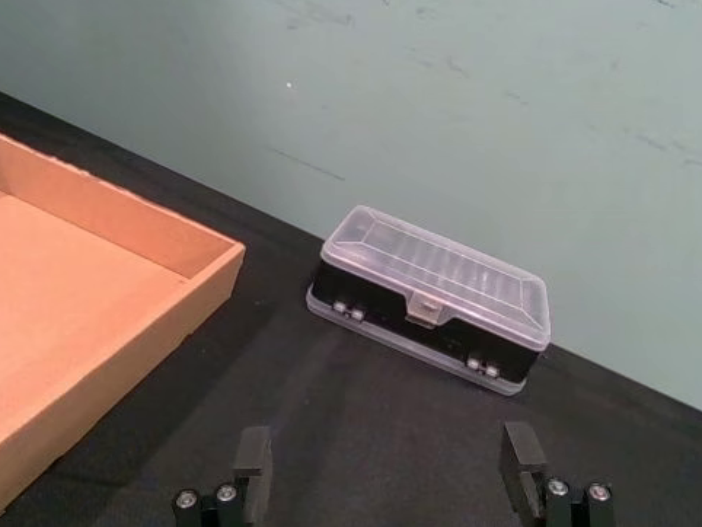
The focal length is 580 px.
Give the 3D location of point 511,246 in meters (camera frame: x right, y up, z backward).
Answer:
(0.198, 0.021, -0.708)

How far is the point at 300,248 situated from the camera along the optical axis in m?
0.46

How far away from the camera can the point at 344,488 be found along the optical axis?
0.27m

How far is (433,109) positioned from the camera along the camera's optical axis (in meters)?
0.68

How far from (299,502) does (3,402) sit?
0.449 ft

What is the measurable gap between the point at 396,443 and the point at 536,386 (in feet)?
0.46

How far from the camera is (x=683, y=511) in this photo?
345 millimetres

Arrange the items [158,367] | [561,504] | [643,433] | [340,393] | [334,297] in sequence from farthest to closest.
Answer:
[643,433]
[334,297]
[340,393]
[158,367]
[561,504]

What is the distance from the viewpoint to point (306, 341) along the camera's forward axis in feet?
1.18

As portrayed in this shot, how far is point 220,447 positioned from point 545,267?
0.53m

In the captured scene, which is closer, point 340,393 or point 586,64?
point 340,393

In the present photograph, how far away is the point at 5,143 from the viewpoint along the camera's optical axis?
0.37m

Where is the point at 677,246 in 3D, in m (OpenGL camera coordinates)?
(0.367, 0.019, -0.643)

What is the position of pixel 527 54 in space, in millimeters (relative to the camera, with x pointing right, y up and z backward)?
(193, 229, -619)

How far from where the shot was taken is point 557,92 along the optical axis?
24.59 inches

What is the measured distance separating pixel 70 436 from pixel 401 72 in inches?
21.86

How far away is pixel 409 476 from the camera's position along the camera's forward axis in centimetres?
29.5

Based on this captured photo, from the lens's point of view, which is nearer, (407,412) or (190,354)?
(190,354)

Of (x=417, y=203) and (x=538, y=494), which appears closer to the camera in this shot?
(x=538, y=494)

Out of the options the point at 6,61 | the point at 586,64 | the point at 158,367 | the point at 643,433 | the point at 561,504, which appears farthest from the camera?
the point at 6,61

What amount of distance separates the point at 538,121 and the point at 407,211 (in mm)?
192

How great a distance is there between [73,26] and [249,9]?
0.935 feet

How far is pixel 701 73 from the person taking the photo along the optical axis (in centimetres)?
57.4
